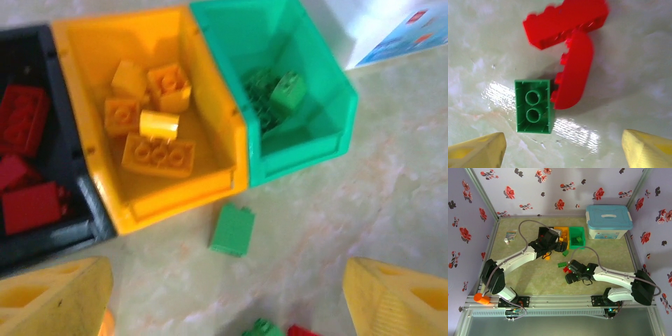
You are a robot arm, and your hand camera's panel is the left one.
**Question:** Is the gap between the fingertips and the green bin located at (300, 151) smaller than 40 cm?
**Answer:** yep

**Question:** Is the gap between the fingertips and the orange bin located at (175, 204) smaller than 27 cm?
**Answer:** yep

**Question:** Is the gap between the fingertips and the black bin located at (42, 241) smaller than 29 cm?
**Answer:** yep

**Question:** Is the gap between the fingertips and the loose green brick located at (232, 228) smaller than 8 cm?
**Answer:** nope

